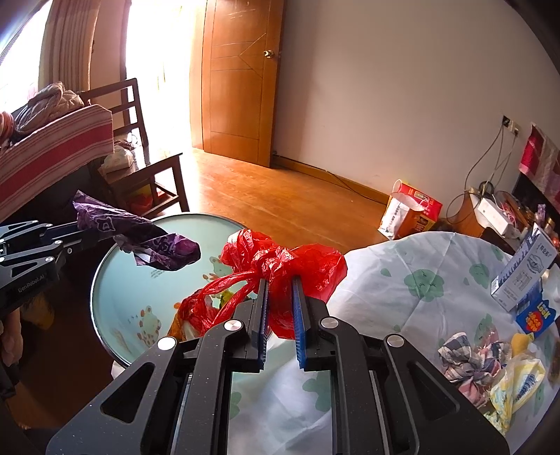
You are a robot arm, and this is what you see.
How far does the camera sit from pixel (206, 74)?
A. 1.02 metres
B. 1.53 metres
B
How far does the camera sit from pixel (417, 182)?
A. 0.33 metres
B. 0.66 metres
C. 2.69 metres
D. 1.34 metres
D
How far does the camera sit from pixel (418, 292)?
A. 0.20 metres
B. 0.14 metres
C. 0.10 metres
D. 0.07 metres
A
